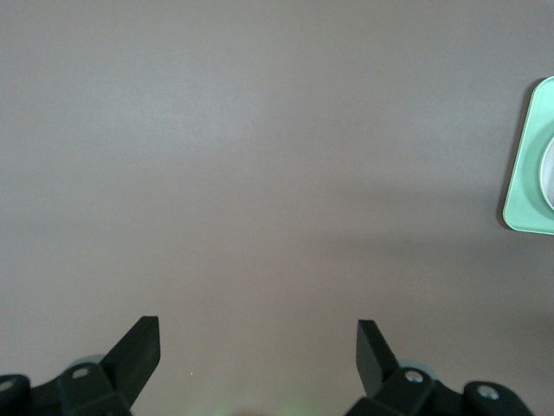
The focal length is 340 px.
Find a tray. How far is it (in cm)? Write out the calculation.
Location: (522, 173)
Endpoints: (528, 105), (528, 231)
Size in pixels = 231 - 105 = 126 px
Physical size: about 22.1 cm
Depth = focal length * physical size / size in pixels = 340 * 22.1 / 126 = 59.6 cm
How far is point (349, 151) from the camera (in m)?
0.592
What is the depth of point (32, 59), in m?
0.580
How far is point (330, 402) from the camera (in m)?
0.684
